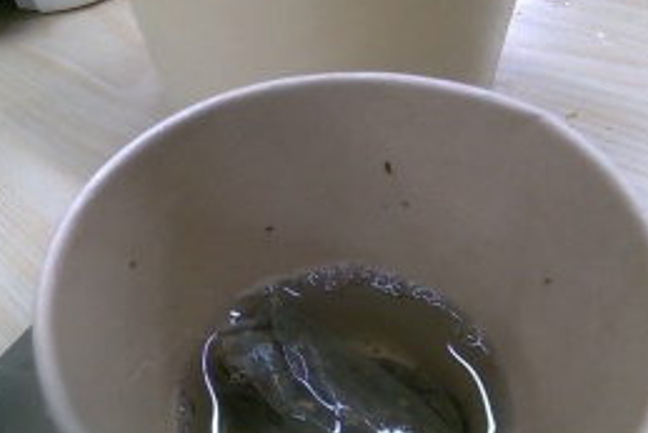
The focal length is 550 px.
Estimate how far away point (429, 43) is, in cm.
16.1
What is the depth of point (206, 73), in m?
0.179
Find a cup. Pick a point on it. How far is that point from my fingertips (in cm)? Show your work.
Where the fingertips would meet: at (317, 296), depth ~ 11.2 cm
Cup: at (243, 23), depth ~ 15.7 cm
Ahead = object depth - fingertip depth = 15.7 - 11.2 = 4.5 cm
Right of the fingertips ~ -1.8 cm
Down from the fingertips ~ -7.6 cm
Total distance = sqrt(ahead**2 + right**2 + down**2) = sqrt(4.5**2 + (-1.8)**2 + (-7.6)**2) = 9.0 cm
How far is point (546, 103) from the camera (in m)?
0.207
